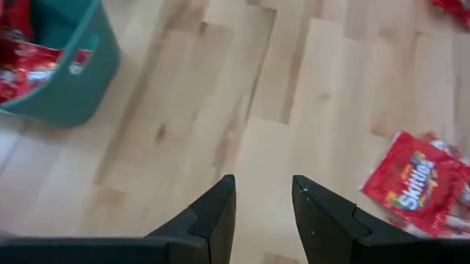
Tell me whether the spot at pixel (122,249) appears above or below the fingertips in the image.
Below.
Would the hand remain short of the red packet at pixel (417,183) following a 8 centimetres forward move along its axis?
Yes.
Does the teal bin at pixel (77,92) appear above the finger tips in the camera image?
Yes.
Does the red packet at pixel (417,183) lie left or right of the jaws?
Right.
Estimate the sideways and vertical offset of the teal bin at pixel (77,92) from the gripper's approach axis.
Left by 16.1 centimetres, then up by 2.0 centimetres.
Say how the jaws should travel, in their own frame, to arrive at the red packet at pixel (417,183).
Right by 15.8 centimetres, then down by 6.4 centimetres, then forward by 11.4 centimetres.
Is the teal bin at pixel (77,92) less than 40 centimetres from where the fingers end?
Yes.
